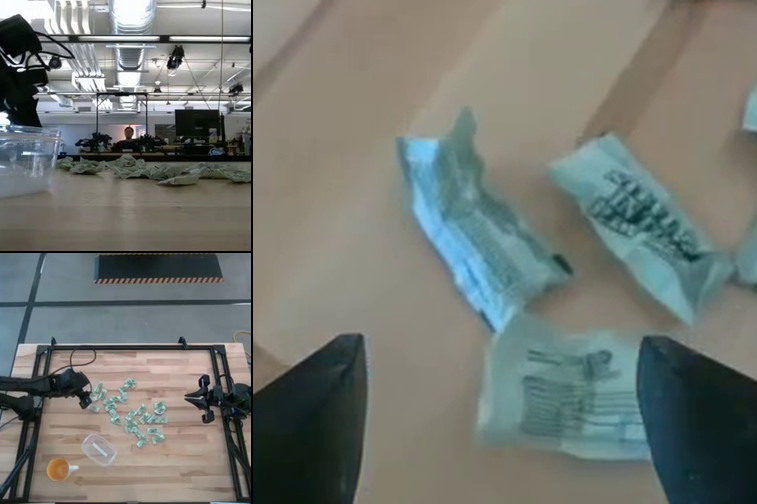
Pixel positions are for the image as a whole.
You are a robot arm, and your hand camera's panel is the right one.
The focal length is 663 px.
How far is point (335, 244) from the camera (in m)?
0.184
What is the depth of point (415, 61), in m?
0.199
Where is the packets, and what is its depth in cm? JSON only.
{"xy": [561, 392], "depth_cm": 16.4}
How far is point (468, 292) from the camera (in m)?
0.174
